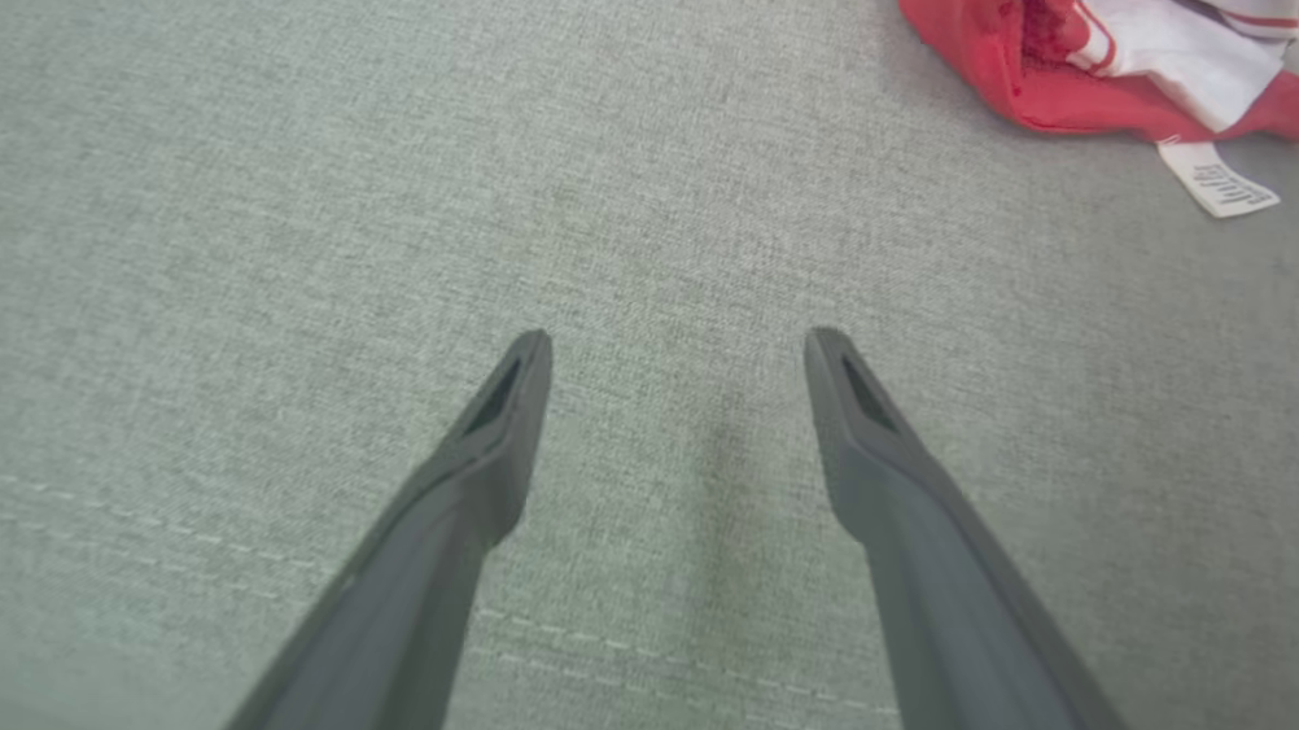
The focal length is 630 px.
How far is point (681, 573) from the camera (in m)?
0.126
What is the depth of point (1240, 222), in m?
0.193
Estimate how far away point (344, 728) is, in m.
0.054
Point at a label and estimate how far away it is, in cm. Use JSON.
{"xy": [1227, 195], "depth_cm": 19.8}
